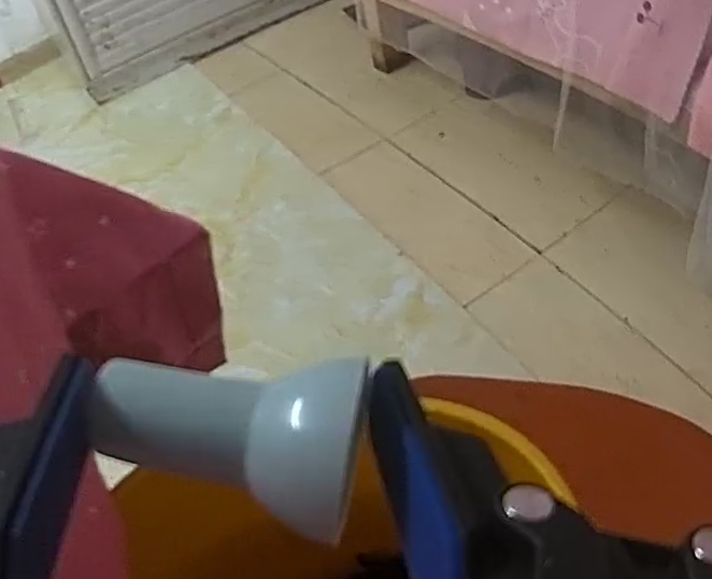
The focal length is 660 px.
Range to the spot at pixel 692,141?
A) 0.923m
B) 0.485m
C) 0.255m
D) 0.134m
A)
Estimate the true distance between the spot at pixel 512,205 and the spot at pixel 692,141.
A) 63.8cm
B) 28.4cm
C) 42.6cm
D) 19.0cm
C)
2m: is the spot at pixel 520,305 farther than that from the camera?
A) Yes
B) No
B)
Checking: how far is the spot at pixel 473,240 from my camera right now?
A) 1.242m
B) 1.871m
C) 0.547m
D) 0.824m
A)
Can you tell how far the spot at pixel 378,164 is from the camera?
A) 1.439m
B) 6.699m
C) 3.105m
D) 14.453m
A)
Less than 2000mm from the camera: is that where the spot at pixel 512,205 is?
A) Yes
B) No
A)
